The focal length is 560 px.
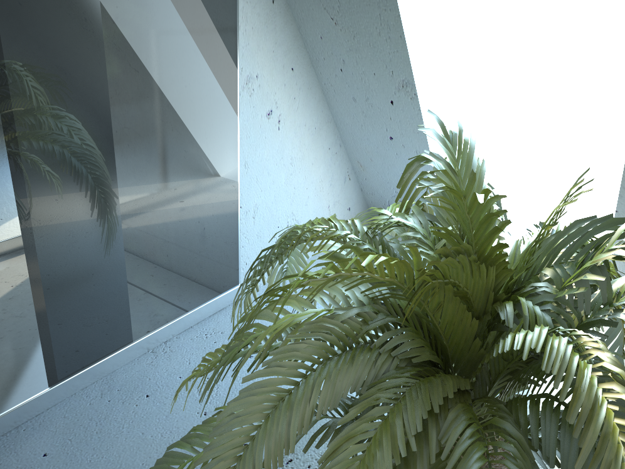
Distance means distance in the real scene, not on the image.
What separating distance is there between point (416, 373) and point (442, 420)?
112 millimetres

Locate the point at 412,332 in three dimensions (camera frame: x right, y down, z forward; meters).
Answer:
(0.17, 0.16, 0.93)

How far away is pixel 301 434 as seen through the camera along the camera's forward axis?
830 mm

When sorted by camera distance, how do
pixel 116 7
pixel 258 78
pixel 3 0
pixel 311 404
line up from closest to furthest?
pixel 311 404, pixel 3 0, pixel 116 7, pixel 258 78

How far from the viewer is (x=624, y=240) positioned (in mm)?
859

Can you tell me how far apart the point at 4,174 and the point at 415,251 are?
3.20 feet

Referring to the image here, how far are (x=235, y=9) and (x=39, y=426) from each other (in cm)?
130

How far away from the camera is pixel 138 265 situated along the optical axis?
5.42ft

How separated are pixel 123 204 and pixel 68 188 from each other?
178 millimetres

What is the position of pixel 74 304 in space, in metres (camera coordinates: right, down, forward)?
(-0.64, 0.19, 1.50)

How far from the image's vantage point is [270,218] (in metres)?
2.13

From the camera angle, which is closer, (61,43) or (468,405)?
(468,405)

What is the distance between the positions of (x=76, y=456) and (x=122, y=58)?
1.00 meters

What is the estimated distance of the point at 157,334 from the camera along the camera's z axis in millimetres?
1785

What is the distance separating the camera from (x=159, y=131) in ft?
5.17

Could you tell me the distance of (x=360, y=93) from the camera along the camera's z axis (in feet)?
6.80

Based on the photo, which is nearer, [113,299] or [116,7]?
[116,7]

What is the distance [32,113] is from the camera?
127 centimetres

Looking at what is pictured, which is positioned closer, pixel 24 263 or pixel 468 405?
pixel 468 405

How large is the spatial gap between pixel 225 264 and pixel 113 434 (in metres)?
0.71

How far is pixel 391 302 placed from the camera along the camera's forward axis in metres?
0.94

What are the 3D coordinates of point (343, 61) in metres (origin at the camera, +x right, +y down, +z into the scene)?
(0.11, -0.61, 1.97)

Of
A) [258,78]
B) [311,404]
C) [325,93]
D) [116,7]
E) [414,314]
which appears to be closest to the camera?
[311,404]
